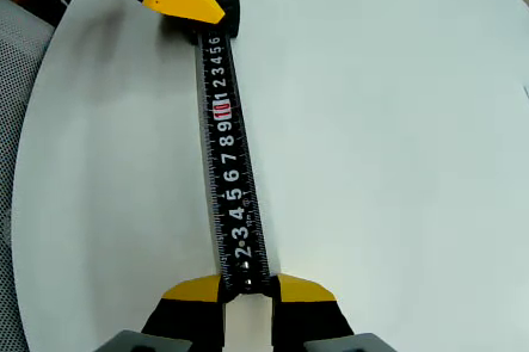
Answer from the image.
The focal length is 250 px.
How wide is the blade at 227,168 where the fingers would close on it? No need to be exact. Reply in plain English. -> Edge to edge, the blade at 227,168 spans 0.02 m.
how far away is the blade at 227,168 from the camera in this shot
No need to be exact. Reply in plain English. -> Looking through the camera, the blade at 227,168 is about 0.12 m away.
